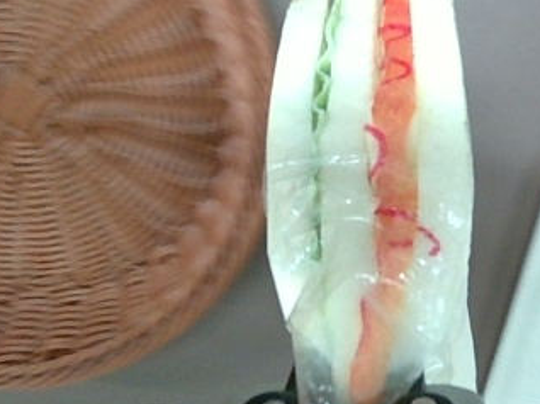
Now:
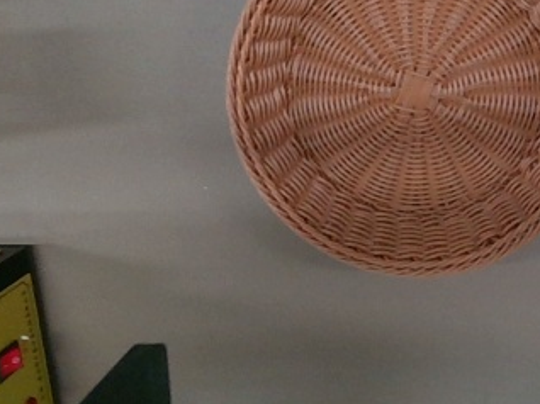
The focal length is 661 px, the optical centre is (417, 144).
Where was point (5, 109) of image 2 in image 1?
out of view
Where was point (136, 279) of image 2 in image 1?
out of view
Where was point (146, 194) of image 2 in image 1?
out of view
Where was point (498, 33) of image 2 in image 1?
[164, 56]
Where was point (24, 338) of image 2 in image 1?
out of view
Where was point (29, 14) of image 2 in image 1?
out of view
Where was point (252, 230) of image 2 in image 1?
out of view
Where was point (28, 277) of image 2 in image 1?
out of view
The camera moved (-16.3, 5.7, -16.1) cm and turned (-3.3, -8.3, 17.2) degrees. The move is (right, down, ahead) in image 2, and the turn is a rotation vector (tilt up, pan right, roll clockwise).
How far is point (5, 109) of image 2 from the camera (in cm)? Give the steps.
Match in image 1: out of view, so can't triangulate
Depth by eye ≈ 58.3 cm
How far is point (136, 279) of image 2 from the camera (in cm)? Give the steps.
Match in image 1: out of view, so can't triangulate
Depth by eye ≈ 61.5 cm
